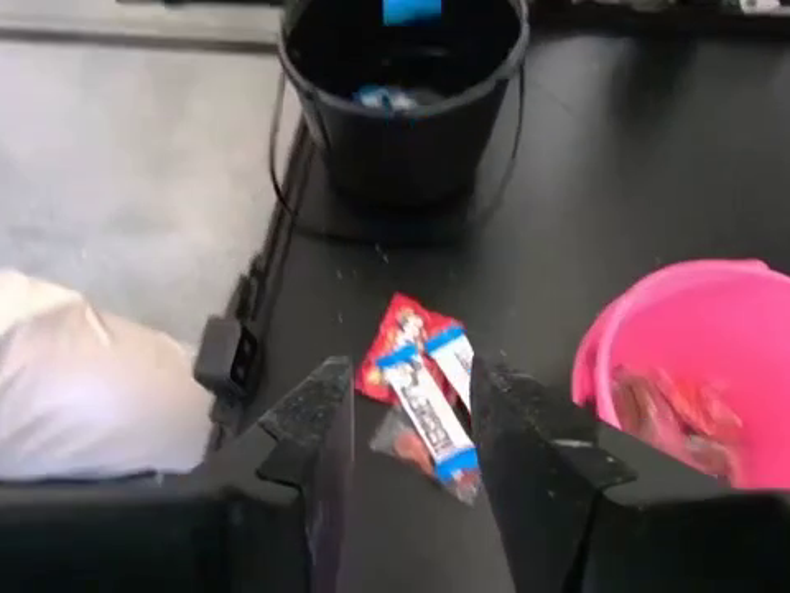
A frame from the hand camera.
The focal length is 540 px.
Would the gripper still be short of the red candy wrapper at x=412, y=323 after advancing 20 inches in the direction it points?
A) Yes
B) No
B
